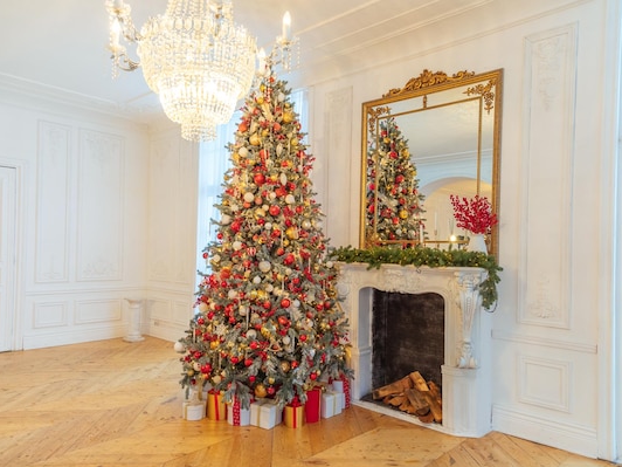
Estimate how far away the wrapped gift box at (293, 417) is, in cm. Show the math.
Endpoints: (293, 404), (293, 428)
True span ≈ 18.2 cm
Apparent span = 428 − 404 = 24 px
Focal length ≈ 460 px
Depth = focal length × true span / apparent span = 460 × 18.2 / 24 = 348.8 cm
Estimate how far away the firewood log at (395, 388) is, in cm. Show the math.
Endpoints: (373, 397), (412, 380)
True span ≈ 36.4 cm
Apparent span = √((412 − 373)² + (397 − 380)²) = 43 px
Depth = focal length × true span / apparent span = 460 × 36.4 / 43 = 389.4 cm
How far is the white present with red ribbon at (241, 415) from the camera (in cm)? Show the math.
Endpoints: (237, 403), (237, 426)
True span ≈ 17.1 cm
Apparent span = 426 − 403 = 23 px
Depth = focal length × true span / apparent span = 460 × 17.1 / 23 = 342.0 cm
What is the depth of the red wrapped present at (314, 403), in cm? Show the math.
Endpoints: (314, 387), (313, 423)
True span ≈ 28.3 cm
Apparent span = √((314 − 313)² + (423 − 387)²) = 36 px
Depth = focal length × true span / apparent span = 460 × 28.3 / 36 = 361.6 cm
